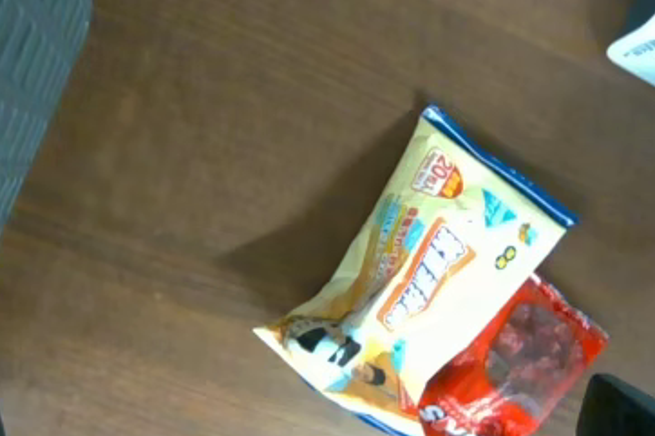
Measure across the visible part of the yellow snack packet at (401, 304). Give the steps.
Physical span: about 20.6 cm
Endpoints: (331, 396), (508, 167)
Apparent span = sqrt((508 - 331)^2 + (396 - 167)^2) = 289 px
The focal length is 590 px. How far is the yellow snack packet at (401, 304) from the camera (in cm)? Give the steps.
Distance from the camera = focal length * physical span / apparent span = 590 * 20.6 / 289 = 42.1 cm
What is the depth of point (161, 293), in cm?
42.1
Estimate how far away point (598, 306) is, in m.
0.472
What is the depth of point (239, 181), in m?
0.428
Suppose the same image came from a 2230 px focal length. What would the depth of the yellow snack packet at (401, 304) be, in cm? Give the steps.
Distance from the camera = focal length * physical span / apparent span = 2230 * 20.6 / 289 = 159.0 cm
